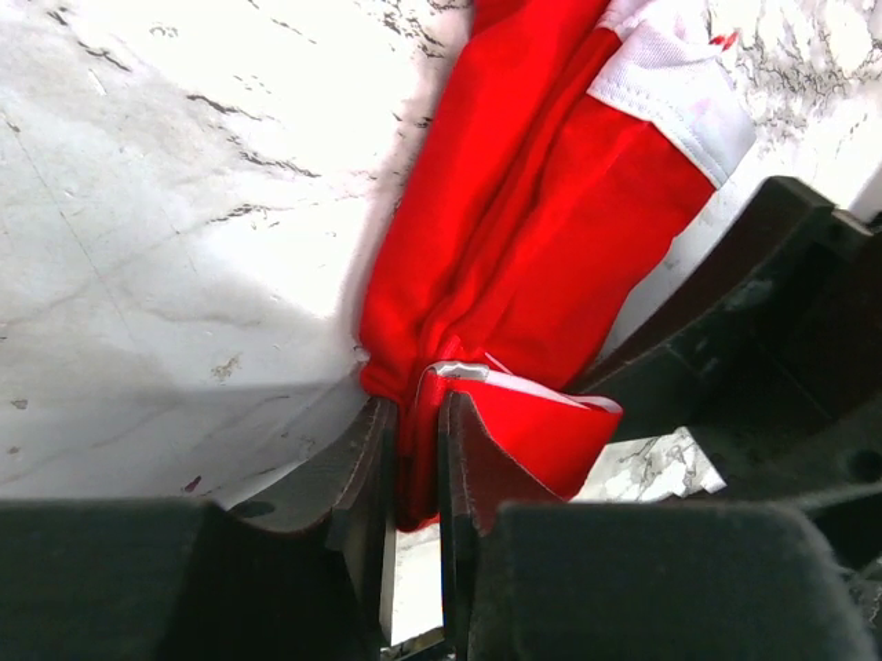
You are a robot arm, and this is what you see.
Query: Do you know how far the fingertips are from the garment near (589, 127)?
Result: My estimate: 8.6 cm.
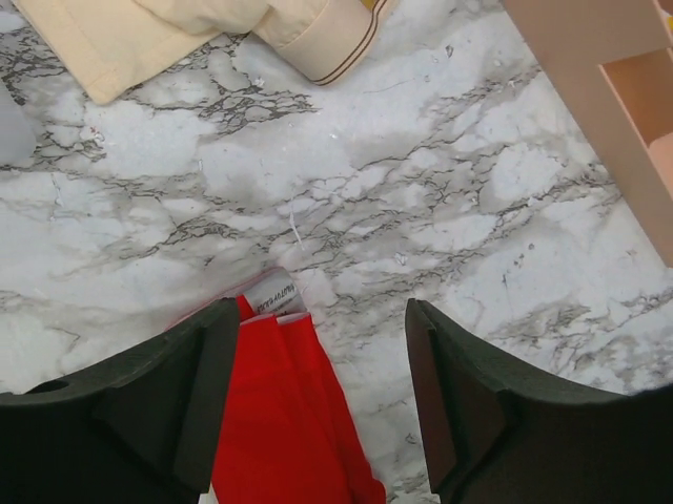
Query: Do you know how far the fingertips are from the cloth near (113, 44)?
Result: My estimate: 17.8 cm.
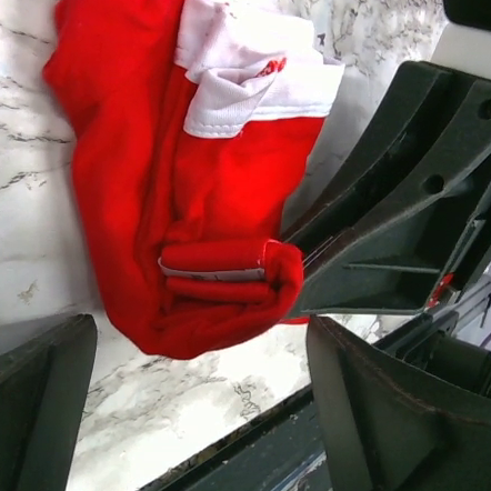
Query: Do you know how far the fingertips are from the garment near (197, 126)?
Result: My estimate: 6.5 cm.
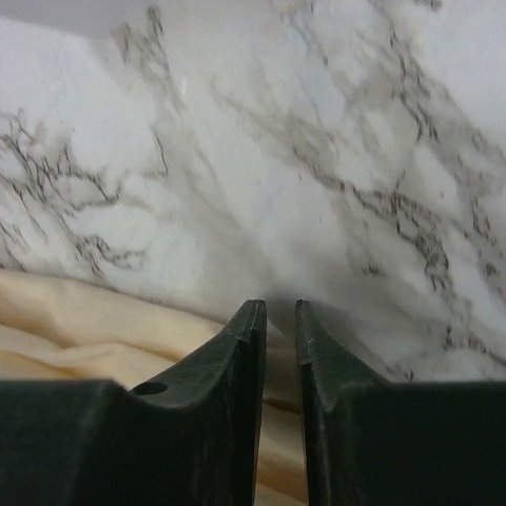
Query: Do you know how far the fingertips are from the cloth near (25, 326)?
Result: My estimate: 12.9 cm.
